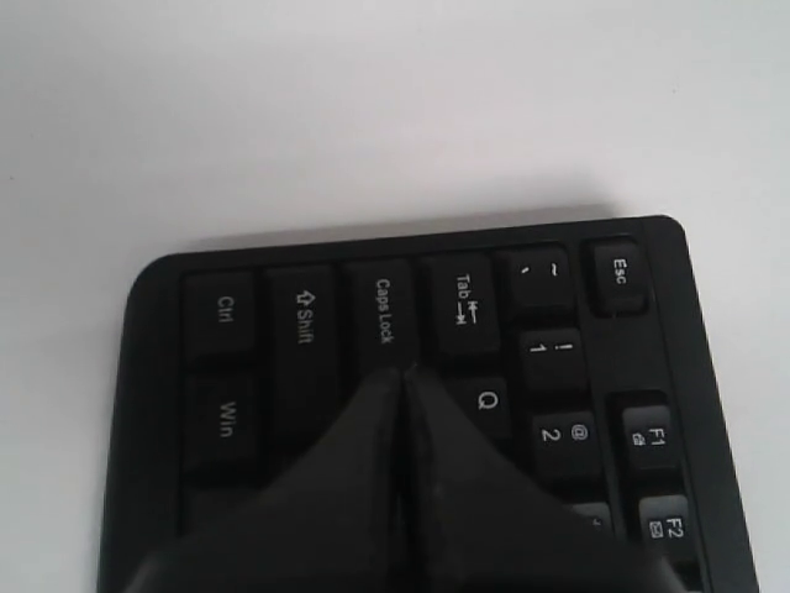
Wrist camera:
Operator: Is the keyboard @ x=561, y=332 less than 2 centimetres from the gripper's fingertips? Format: JSON
Robot: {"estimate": false}
